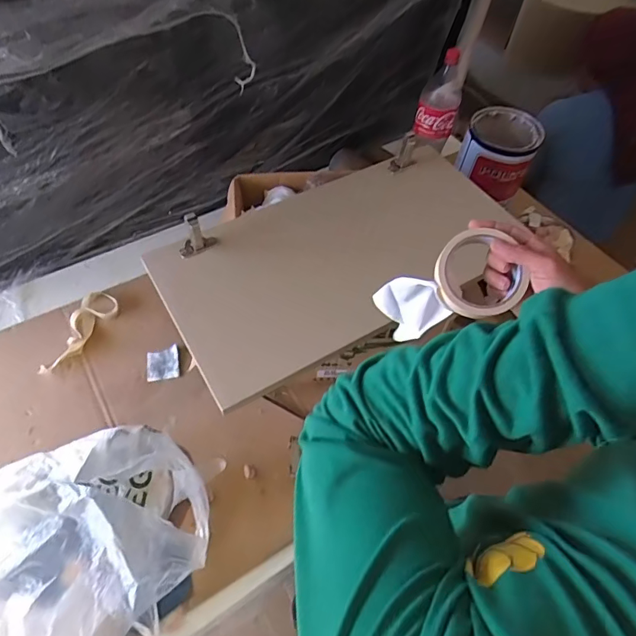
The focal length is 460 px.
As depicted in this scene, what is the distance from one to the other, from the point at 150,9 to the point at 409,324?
0.610m

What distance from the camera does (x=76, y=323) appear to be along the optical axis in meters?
0.890

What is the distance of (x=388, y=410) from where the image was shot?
294 mm

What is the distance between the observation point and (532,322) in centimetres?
22.6

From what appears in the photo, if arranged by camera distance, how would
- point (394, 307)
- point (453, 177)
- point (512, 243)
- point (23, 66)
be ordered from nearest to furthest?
point (512, 243)
point (394, 307)
point (23, 66)
point (453, 177)

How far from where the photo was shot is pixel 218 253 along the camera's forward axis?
2.557 feet

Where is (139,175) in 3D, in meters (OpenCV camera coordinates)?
(-0.365, -0.291, 0.943)

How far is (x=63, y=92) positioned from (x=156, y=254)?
30.4 centimetres

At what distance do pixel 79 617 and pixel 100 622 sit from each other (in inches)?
1.15

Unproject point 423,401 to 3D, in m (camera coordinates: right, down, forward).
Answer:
(0.063, 0.050, 0.277)

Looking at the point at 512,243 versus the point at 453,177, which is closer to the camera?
the point at 512,243

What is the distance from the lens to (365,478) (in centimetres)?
27.0

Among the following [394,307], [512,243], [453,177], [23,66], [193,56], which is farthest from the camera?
[453,177]

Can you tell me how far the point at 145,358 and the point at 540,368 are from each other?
793mm

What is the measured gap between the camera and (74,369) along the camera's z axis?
33.64 inches

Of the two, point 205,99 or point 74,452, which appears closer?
point 74,452

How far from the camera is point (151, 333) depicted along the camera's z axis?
35.98 inches

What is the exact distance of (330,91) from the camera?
1045mm

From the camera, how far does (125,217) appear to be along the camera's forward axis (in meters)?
1.044

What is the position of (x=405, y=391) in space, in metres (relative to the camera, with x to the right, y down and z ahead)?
(0.055, 0.045, 0.286)

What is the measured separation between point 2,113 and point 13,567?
2.170 ft

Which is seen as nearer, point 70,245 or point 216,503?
point 216,503

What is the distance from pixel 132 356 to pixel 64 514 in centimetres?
32.2
